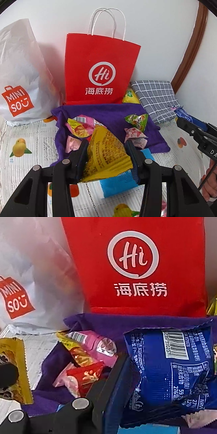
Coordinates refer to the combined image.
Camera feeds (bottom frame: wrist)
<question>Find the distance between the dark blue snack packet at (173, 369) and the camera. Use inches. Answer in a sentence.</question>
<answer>The dark blue snack packet at (173, 369) lies at roughly 4.1 in from the camera.</answer>
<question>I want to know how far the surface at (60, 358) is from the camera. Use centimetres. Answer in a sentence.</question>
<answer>The camera sees the surface at (60, 358) at a depth of 38.6 cm.</answer>
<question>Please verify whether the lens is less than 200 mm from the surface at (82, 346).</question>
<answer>nope</answer>
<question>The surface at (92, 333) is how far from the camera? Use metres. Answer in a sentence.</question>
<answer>Seen from the camera, the surface at (92, 333) lies at a depth of 0.353 m.</answer>
